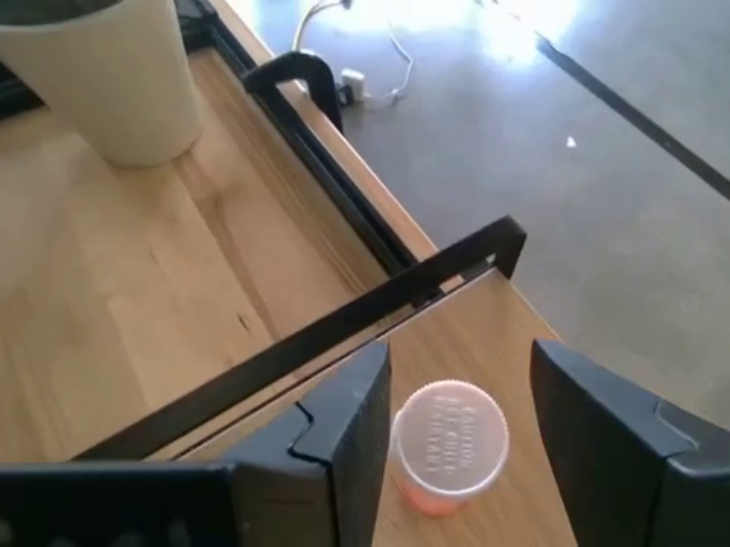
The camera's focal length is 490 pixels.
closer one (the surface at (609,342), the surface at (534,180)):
the surface at (609,342)
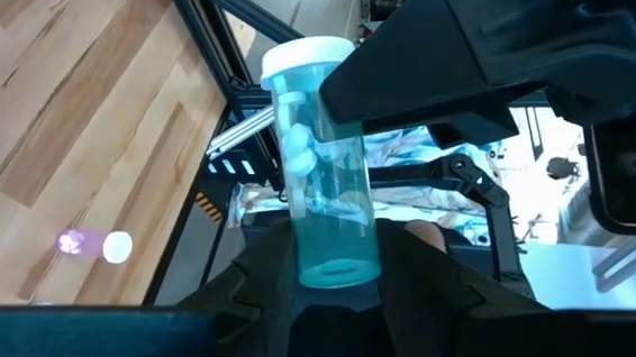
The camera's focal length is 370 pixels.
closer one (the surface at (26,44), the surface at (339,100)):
the surface at (339,100)
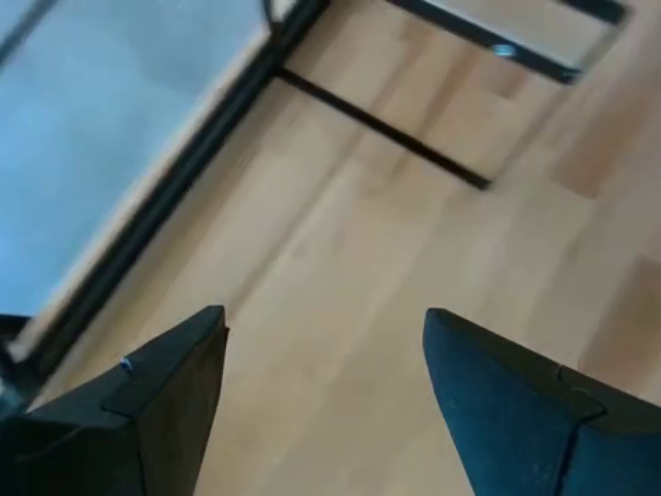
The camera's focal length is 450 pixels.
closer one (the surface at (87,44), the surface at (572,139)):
the surface at (572,139)
